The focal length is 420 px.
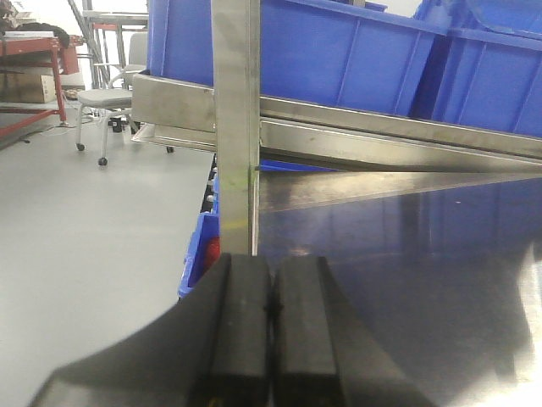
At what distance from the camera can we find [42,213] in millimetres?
2372

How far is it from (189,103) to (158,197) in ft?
6.698

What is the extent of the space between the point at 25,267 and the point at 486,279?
186.8cm

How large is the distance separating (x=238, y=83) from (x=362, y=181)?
22.4 cm

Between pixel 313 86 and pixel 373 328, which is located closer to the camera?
pixel 373 328

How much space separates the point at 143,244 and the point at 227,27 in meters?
1.604

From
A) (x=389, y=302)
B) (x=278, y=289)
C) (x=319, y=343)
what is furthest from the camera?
(x=389, y=302)

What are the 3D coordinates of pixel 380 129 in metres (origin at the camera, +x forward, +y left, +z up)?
(0.667, -0.188, 0.089)

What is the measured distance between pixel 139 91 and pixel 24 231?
187.3 cm

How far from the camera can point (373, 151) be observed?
25.36 inches

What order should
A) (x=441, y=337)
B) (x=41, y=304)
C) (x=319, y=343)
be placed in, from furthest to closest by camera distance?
(x=41, y=304), (x=441, y=337), (x=319, y=343)

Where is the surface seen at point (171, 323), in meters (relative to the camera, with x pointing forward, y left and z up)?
(0.081, 0.018, -0.027)

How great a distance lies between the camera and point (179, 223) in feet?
7.292

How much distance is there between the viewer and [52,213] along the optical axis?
2.376 meters

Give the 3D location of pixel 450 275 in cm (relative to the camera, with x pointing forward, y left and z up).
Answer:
(37.9, -16.9, -8.2)

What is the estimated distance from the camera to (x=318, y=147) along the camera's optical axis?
0.637 meters

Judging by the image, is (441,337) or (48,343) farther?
(48,343)

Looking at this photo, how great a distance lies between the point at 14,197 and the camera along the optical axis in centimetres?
255.1

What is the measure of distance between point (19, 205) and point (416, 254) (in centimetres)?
256.8

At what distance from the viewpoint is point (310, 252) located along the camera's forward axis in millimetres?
401

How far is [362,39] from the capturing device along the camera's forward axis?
0.667 metres

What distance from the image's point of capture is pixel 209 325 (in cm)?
8.1

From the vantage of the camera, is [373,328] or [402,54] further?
[402,54]
